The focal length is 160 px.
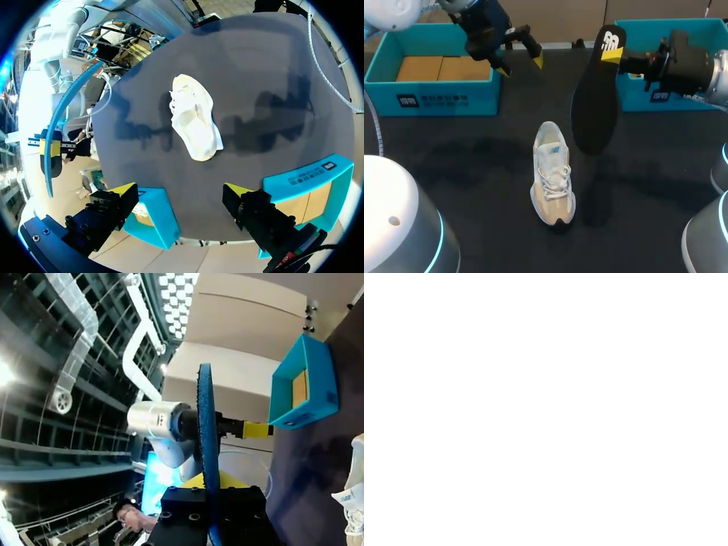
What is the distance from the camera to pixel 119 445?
777.7 centimetres

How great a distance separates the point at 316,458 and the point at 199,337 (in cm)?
216.4

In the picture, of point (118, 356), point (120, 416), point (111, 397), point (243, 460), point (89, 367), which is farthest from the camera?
point (120, 416)

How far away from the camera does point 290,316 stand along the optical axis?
1.642 m

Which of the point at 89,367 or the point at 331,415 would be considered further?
the point at 89,367

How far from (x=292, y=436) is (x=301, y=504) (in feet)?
1.165

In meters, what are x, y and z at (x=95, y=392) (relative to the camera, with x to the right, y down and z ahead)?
(-3.477, -0.657, 5.680)

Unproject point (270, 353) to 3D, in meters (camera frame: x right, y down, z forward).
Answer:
(1.258, -0.843, 1.970)

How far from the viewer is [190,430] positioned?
34.1 centimetres

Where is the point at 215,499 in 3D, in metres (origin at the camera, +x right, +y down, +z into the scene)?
(0.017, 0.051, 0.079)

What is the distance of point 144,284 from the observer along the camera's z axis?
457.3cm

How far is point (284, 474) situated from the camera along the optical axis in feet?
2.050

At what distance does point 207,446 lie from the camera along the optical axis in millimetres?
84

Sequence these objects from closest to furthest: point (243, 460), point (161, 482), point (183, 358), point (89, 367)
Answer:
point (161, 482) → point (243, 460) → point (183, 358) → point (89, 367)

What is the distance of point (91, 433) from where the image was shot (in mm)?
5859

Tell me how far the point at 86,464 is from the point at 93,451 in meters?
0.691

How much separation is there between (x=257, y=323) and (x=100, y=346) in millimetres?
5340

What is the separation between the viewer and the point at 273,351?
1939 mm

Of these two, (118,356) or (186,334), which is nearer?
(186,334)

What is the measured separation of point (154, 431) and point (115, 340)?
6495mm

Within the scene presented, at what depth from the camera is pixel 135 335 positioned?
17.063 feet

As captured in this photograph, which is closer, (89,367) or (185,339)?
(185,339)

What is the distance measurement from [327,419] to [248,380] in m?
1.454
